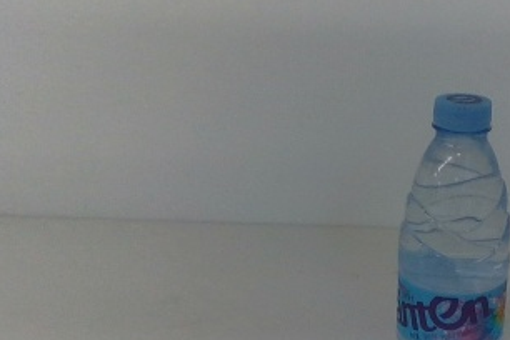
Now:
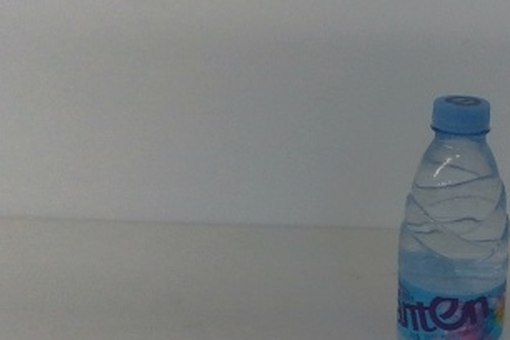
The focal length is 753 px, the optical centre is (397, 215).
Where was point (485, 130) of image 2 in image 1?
[487, 129]
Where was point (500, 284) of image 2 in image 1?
[501, 283]
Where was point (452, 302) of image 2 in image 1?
[452, 302]
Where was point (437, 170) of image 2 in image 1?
[438, 169]
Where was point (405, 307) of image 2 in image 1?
[405, 307]
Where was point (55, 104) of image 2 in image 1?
[53, 101]
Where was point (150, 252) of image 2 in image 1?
[149, 250]
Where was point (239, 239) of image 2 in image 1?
[237, 237]
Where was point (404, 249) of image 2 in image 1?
[404, 248]
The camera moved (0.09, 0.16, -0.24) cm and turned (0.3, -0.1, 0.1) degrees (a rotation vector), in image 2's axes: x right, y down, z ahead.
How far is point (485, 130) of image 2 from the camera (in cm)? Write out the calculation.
Same point in image 1: (487, 129)
Lens distortion: small
Without the rotation = (487, 129) rotated by (-0.3, 0.1, -0.1) degrees = (488, 133)
Disparity in x = 488 - 485 = 3 px, too small to triangulate
Depth ~ 42.0 cm
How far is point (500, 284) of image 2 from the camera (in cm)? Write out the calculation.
Same point in image 1: (501, 283)
Lens distortion: small
Without the rotation = (501, 283) rotated by (-0.3, 0.1, -0.1) degrees = (503, 287)
Disparity in x = 503 - 500 = 3 px, too small to triangulate
Depth ~ 45.1 cm
